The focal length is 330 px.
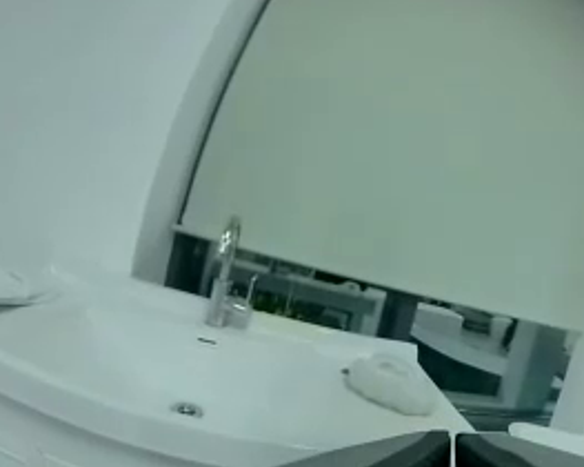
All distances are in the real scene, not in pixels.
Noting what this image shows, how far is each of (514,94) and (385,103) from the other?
0.50 m

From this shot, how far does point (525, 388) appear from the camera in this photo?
127.7 centimetres

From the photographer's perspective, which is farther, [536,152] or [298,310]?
[298,310]

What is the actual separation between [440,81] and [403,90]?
5.65 inches

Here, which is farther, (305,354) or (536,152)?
(536,152)

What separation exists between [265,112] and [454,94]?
2.053 ft

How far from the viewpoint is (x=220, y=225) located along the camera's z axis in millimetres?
1093

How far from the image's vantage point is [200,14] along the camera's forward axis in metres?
0.93

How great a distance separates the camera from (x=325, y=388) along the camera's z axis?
0.63 m

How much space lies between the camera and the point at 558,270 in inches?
38.83

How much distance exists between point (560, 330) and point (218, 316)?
5.148 ft

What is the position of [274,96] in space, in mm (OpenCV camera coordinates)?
(-72, -423, 1086)

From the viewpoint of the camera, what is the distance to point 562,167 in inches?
38.99

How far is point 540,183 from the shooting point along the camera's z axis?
1000 millimetres

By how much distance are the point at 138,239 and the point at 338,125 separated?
25.58 inches

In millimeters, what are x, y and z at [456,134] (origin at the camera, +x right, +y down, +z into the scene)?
(526, -353, 1032)

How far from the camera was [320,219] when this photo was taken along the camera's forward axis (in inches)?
41.99

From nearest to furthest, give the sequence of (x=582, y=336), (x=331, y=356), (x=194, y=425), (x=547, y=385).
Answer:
(x=194, y=425)
(x=331, y=356)
(x=582, y=336)
(x=547, y=385)

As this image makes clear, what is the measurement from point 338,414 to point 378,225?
65.3 centimetres

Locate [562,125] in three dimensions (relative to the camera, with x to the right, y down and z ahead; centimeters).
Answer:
(99.4, -46.9, 99.3)

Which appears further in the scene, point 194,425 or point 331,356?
point 331,356

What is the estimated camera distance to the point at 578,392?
895 mm

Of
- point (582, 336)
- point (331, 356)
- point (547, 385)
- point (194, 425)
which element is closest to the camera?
point (194, 425)
